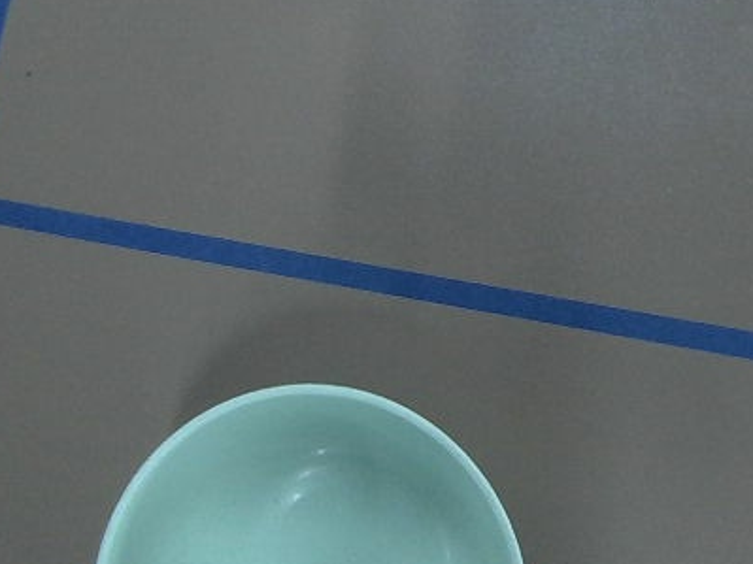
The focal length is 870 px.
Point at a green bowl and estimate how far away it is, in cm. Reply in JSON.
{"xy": [308, 536], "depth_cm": 31.2}
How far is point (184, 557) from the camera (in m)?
0.30
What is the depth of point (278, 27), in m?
0.34
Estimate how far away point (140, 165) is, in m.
0.34
